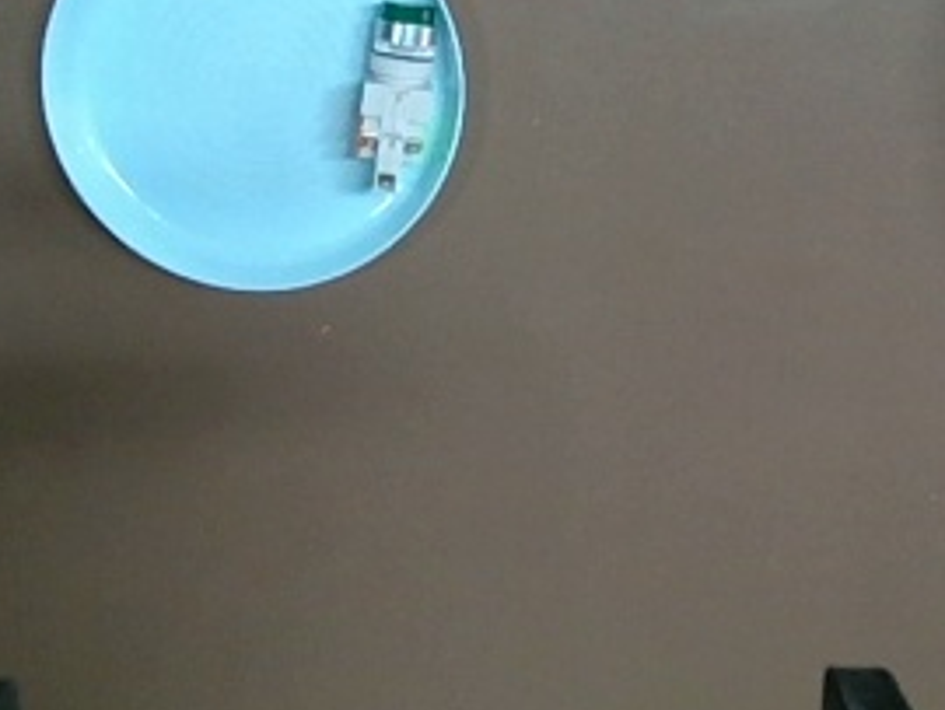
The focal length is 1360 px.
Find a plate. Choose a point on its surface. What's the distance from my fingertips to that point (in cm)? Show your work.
Where the fingertips would meet: pixel (430, 704), depth ~ 16.4 cm
Plate: pixel (211, 19), depth ~ 60.1 cm
Ahead = object depth - fingertip depth = 60.1 - 16.4 = 43.7 cm
Right of the fingertips ~ -12.4 cm
Down from the fingertips ~ -13.9 cm
Total distance = sqrt(ahead**2 + right**2 + down**2) = sqrt(43.7**2 + (-12.4)**2 + (-13.9)**2) = 47.5 cm
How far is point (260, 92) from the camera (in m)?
0.61
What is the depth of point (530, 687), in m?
0.69
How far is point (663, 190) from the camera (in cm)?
63.0
